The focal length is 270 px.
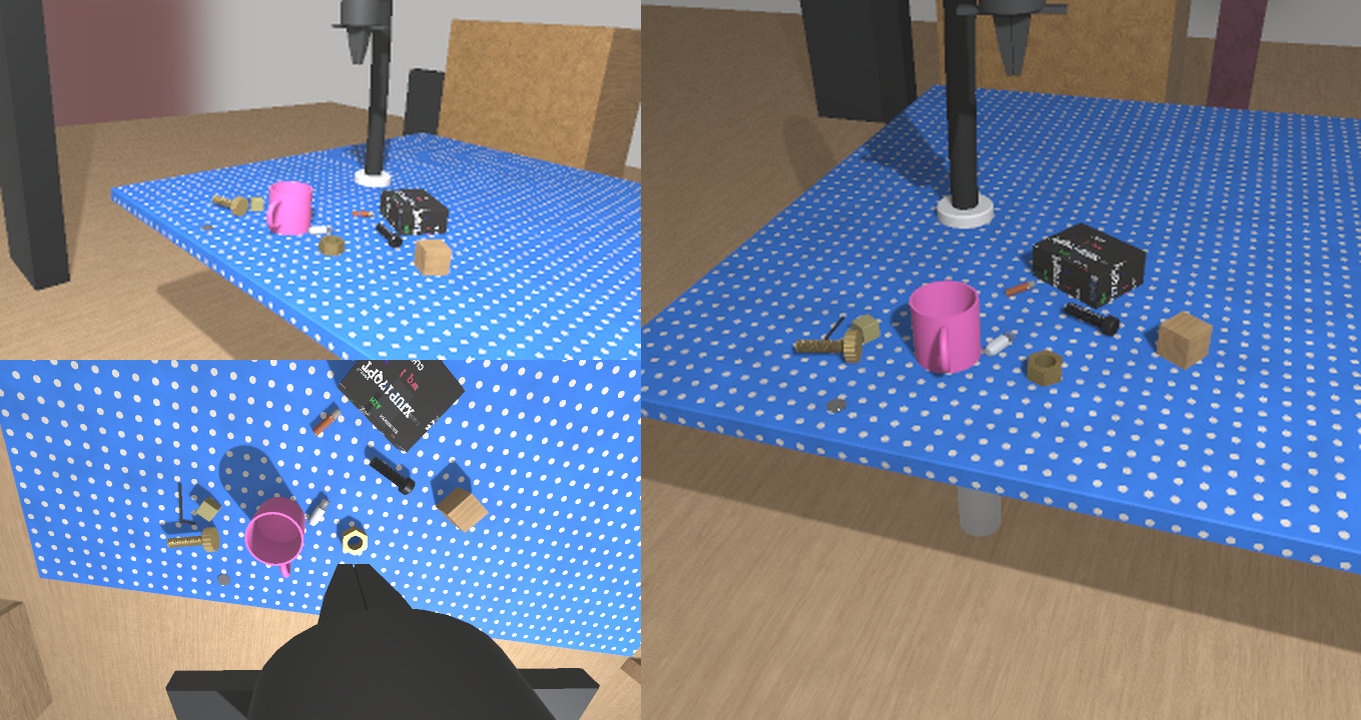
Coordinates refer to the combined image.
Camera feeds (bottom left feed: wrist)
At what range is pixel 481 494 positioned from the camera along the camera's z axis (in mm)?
431

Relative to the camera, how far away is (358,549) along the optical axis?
442 mm

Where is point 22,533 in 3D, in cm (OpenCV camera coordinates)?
(-131.5, -2.9, 120.7)

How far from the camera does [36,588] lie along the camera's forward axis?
1.32 m

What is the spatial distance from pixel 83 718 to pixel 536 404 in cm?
256.5

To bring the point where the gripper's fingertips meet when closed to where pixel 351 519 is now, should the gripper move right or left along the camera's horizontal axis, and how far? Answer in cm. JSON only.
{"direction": "right", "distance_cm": 3.4}

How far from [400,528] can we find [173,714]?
197.2 centimetres

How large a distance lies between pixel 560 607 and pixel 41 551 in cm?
93.1

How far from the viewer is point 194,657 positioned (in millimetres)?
1518

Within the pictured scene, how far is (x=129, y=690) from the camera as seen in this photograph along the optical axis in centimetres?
160.9

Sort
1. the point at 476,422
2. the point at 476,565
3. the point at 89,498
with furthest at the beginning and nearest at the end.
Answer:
the point at 476,565
the point at 89,498
the point at 476,422

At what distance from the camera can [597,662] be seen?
5.250ft

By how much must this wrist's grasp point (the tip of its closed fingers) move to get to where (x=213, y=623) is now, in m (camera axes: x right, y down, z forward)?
(-0.572, 0.421, 1.296)

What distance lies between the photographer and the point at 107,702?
164.6 centimetres

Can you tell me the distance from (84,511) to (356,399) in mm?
442

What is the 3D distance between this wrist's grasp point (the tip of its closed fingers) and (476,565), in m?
0.44

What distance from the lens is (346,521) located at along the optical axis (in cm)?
44.4

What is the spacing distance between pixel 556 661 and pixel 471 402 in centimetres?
190.4

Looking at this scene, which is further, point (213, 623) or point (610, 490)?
point (213, 623)

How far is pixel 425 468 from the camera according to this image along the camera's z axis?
413mm

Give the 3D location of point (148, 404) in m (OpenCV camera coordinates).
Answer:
(-0.233, -0.184, 0.371)

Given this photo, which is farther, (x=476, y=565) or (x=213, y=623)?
(x=213, y=623)

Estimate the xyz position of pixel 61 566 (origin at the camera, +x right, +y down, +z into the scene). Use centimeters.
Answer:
(-44.1, 4.5, 46.5)

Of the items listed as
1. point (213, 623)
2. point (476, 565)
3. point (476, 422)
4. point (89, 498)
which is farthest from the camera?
point (213, 623)

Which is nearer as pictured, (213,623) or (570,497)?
(570,497)

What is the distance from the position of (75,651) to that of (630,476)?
87.01 inches

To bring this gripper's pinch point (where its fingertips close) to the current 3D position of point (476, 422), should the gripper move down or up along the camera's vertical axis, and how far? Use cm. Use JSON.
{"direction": "up", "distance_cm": 18.2}
